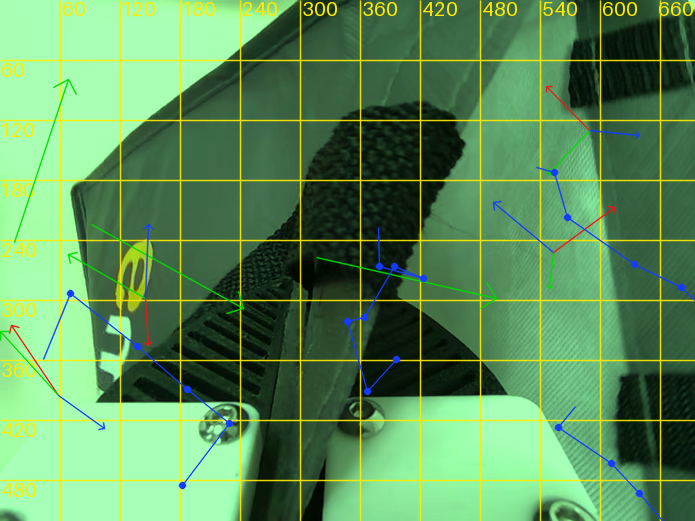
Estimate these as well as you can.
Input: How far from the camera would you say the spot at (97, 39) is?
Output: ~45.9 centimeters
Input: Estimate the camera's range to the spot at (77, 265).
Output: ~39.6 centimeters
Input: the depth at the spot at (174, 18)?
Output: ~50.5 centimeters
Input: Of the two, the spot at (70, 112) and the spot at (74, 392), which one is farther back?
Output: The spot at (70, 112)
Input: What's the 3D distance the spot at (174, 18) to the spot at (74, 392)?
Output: ~42.8 centimeters
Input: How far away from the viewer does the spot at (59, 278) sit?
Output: ~38.7 centimeters
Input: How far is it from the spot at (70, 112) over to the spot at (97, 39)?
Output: ~9.6 centimeters
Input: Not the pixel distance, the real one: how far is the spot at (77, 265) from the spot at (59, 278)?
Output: ~1.9 centimeters
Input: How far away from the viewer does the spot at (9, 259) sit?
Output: ~37.4 centimeters
